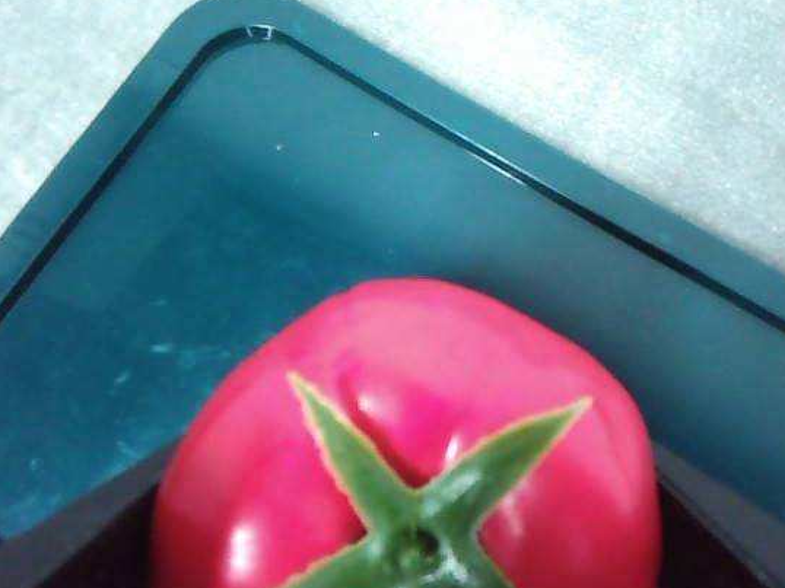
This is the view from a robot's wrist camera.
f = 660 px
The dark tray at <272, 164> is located 8 cm from the end effector's fingertips.
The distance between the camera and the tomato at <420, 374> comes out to 10 cm.
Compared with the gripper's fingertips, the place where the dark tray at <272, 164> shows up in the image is higher.
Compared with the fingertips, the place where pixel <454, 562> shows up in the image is lower.
